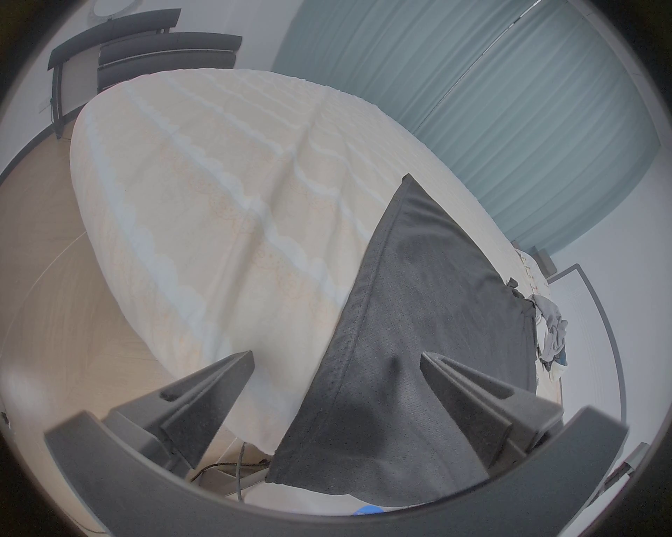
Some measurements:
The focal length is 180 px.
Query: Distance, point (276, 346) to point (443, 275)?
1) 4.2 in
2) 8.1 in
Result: 2
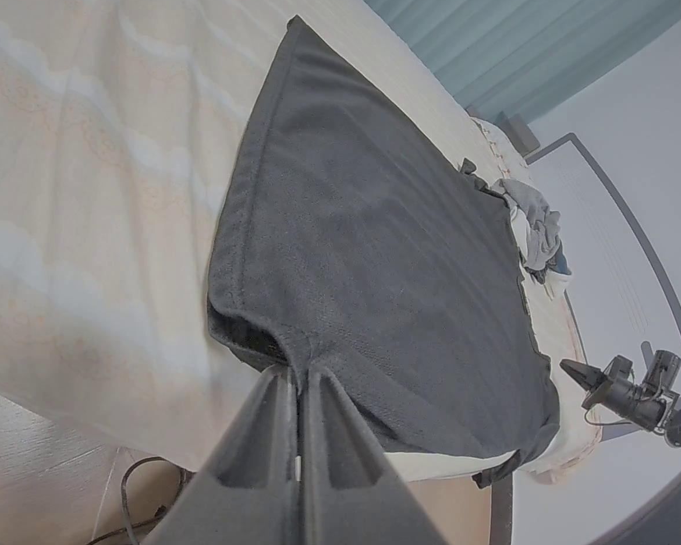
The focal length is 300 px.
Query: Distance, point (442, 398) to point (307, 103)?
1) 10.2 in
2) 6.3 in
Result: 1
